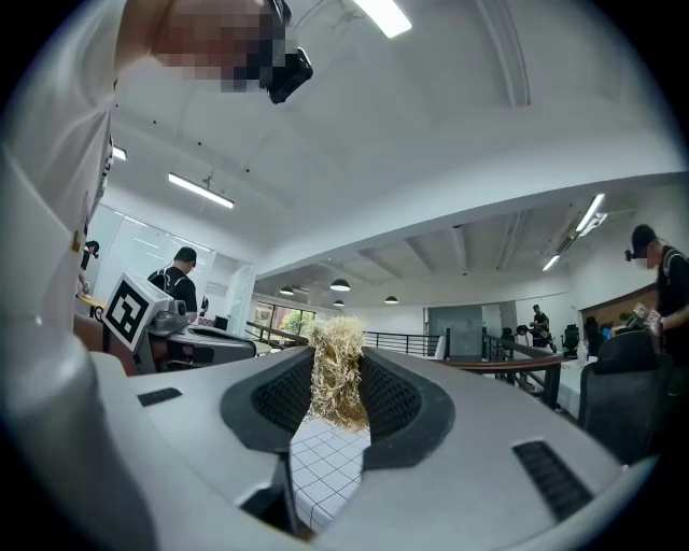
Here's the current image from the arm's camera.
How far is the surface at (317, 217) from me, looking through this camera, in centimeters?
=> Roughly 268.1 cm from the viewpoint.
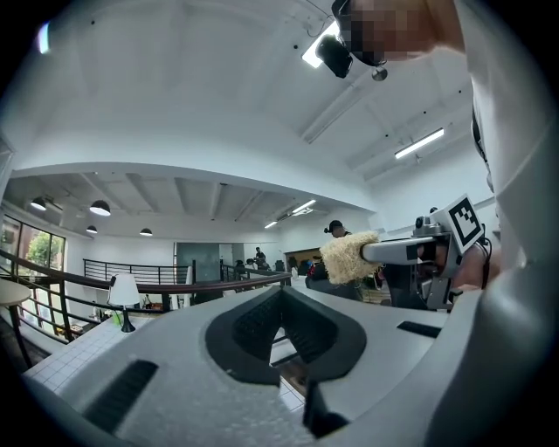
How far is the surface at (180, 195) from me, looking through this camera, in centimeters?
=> Roughly 435.9 cm from the viewpoint.
